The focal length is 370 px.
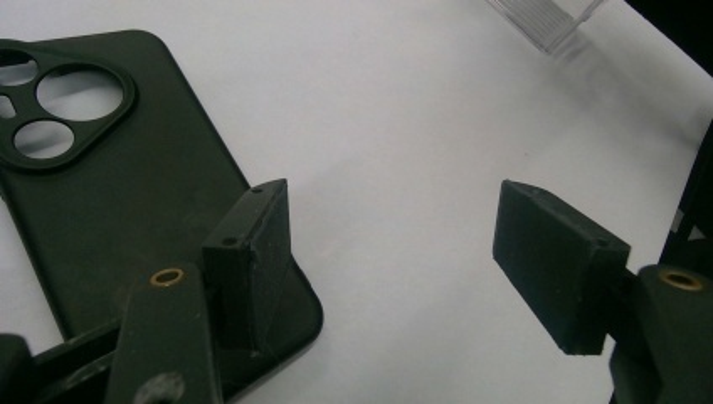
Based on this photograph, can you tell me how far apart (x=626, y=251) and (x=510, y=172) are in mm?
175

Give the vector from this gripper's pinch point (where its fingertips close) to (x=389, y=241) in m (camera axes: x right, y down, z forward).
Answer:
(0.006, 0.018, 0.070)

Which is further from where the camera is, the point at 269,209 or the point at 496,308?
the point at 496,308

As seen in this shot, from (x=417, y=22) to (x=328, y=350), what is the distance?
24.0 centimetres

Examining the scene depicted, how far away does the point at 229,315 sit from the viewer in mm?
73

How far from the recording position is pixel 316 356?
0.479 feet

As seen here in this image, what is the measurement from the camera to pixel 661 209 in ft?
0.915

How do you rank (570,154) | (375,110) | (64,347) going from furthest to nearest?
(570,154), (375,110), (64,347)

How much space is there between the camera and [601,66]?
0.347 metres

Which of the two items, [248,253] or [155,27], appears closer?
[248,253]

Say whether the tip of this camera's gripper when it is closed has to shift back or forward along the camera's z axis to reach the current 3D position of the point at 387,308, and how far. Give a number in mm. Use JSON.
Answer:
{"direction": "forward", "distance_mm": 54}

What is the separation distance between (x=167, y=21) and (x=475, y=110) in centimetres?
19.5

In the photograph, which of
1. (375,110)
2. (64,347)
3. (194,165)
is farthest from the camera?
(375,110)

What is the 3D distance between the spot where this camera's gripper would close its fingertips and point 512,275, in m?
0.039

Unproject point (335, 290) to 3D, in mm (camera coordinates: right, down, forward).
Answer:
(-9, 39, 161)

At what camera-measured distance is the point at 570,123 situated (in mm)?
286

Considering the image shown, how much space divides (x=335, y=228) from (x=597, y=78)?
311 mm

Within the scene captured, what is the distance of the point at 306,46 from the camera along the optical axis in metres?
0.223

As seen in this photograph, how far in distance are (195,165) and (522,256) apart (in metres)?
0.128

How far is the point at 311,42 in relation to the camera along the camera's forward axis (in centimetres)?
22.5

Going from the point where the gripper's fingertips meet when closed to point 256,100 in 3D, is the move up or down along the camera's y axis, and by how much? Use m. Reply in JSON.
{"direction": "up", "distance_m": 0.055}

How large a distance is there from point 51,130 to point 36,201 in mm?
35

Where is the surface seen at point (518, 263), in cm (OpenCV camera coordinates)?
(4.2, 1.6, 9.5)

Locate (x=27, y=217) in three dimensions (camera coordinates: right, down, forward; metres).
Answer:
(-0.113, 0.005, 0.124)

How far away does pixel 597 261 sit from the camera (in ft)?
0.232

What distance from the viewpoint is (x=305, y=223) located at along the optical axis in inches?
6.69
